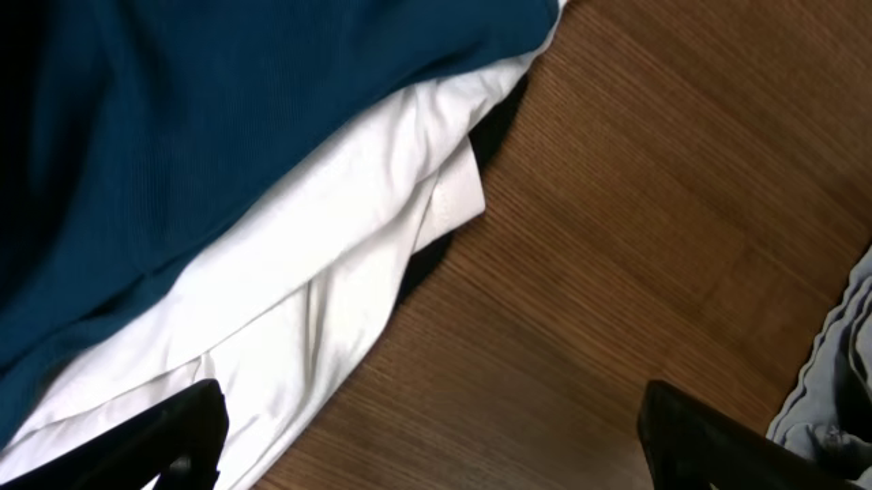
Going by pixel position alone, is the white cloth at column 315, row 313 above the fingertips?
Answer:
Yes.
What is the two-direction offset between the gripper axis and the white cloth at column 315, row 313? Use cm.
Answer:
The alignment correction needed for the white cloth at column 315, row 313 in the tool frame is 4.7 cm left and 2.9 cm down.
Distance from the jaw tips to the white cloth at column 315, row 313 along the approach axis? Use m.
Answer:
The axial distance from the jaws to the white cloth at column 315, row 313 is 0.074 m.
